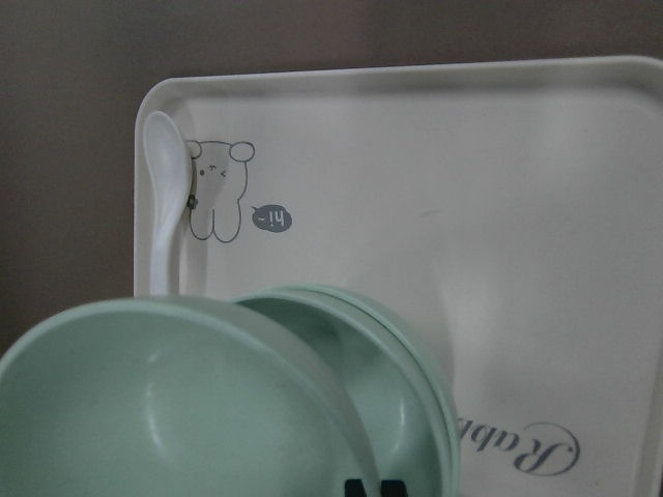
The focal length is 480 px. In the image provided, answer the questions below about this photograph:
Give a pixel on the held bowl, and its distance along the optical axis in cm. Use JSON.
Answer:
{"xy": [154, 414], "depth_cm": 20.1}

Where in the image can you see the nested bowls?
[410,383]

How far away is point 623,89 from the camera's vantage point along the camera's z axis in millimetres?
191

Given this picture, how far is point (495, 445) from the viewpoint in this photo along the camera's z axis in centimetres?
23.1

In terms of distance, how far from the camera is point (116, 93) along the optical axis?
335mm

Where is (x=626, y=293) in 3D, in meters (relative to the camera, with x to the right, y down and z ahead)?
(0.122, 0.019, 0.199)

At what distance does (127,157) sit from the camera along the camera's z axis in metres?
0.335

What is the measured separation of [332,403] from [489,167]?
0.129 meters

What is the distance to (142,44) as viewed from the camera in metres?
0.318

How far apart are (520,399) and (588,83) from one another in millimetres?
142

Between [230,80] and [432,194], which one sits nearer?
[432,194]

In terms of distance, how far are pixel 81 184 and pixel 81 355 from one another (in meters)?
0.223

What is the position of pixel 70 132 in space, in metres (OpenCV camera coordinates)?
(-0.199, -0.087, 0.363)

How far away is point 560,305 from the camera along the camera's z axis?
8.30 inches

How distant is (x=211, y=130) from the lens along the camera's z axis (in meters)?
0.295

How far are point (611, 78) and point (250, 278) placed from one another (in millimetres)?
210

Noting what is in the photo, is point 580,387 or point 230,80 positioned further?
point 230,80

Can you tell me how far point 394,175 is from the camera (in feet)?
0.794

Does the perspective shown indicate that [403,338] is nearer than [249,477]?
No
